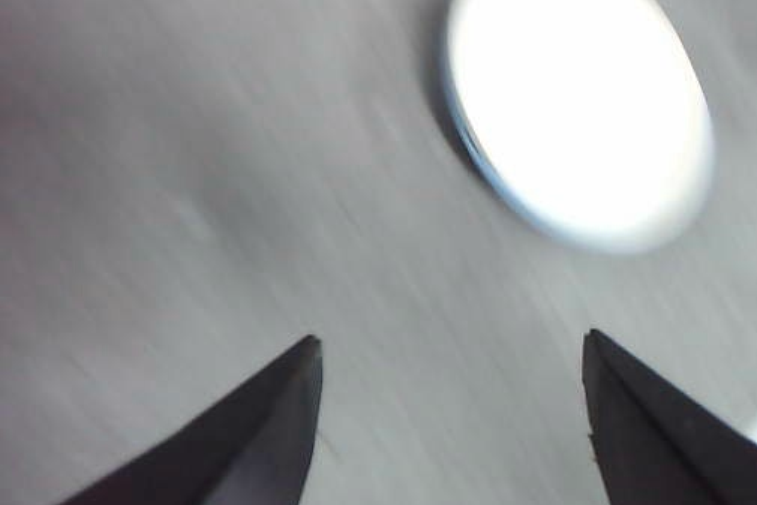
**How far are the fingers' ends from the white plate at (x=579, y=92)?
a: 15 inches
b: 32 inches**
a: 15 inches

